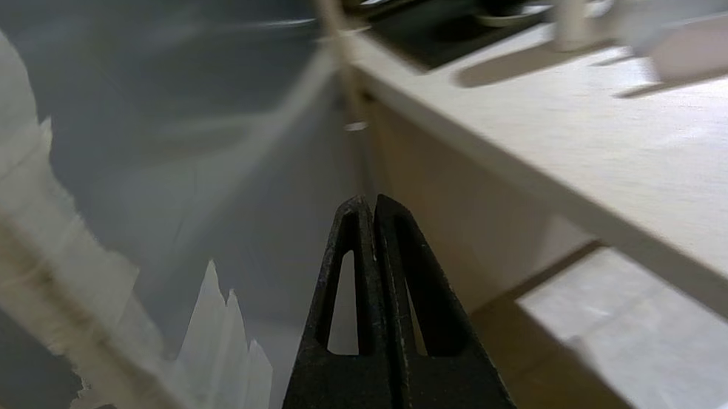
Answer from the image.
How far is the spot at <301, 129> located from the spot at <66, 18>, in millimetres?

310 millimetres

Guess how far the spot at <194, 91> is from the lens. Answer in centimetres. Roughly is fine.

58 centimetres

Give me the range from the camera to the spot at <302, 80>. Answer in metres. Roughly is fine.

0.65 metres

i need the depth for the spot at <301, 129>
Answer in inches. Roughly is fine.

27 inches

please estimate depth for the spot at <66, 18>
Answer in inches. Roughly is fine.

19 inches

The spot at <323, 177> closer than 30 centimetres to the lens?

nope

